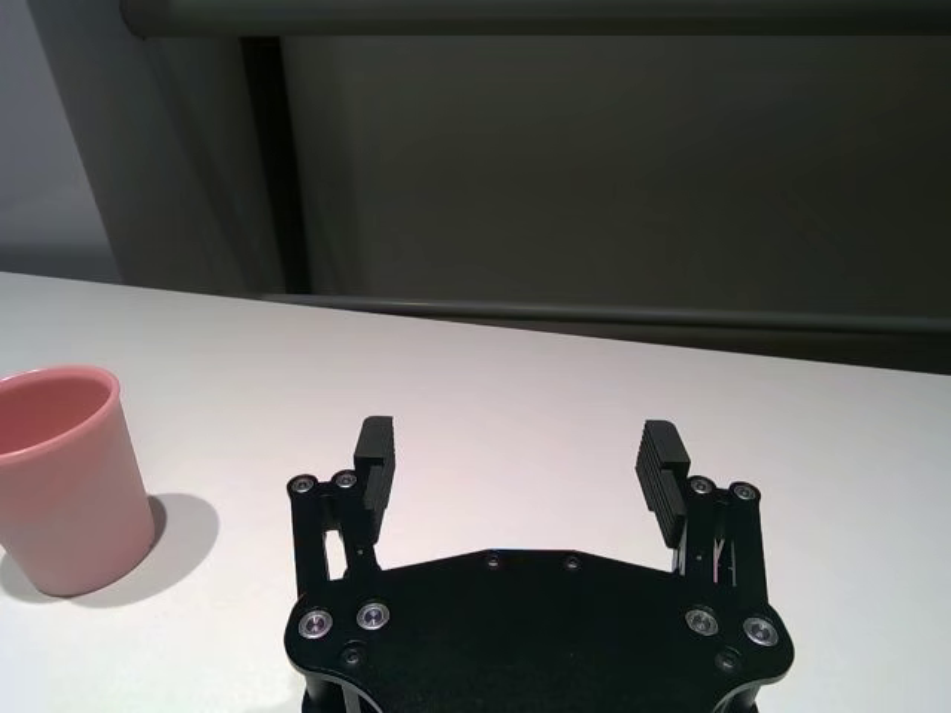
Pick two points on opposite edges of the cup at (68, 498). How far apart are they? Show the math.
Real size ≈ 10.2 cm
Opposite edges: (34, 370), (93, 591)
Apparent size = sqrt((93 - 34)^2 + (591 - 370)^2) = 229 px
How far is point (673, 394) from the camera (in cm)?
39.7
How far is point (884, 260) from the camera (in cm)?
87.4
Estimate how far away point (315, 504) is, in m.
0.14
